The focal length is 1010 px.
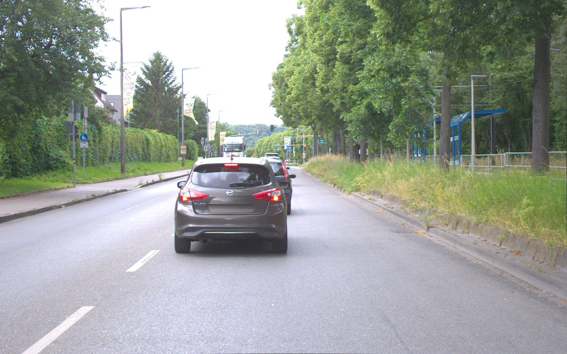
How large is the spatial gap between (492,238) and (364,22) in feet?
47.6

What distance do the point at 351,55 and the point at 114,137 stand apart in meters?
20.3

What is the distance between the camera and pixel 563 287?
11.4 m

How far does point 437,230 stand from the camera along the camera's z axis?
20.4 meters

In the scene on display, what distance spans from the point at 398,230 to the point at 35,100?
70.6 ft

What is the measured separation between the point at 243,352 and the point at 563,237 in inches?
252

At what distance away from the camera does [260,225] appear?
15.0m

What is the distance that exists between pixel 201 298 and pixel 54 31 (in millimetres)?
27225

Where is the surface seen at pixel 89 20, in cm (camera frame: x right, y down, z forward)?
(-774, -613, 4087)

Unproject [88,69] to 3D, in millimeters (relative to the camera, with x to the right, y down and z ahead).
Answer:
(-7579, -4050, 39701)

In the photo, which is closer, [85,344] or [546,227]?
[85,344]

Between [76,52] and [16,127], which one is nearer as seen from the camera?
[76,52]

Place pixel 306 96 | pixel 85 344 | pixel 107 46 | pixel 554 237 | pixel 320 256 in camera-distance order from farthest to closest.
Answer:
pixel 306 96, pixel 107 46, pixel 320 256, pixel 554 237, pixel 85 344

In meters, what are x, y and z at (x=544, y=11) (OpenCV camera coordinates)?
(5.75, -3.53, 22.14)

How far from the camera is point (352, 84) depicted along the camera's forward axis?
54.2m

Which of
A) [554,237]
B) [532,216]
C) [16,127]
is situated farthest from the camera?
[16,127]

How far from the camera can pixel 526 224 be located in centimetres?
1532

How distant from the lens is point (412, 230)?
71.6ft

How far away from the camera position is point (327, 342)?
856 cm

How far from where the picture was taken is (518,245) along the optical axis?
49.7 feet

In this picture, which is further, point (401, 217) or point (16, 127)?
point (16, 127)

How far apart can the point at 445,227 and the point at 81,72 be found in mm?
22152

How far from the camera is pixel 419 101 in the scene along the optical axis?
38303 millimetres
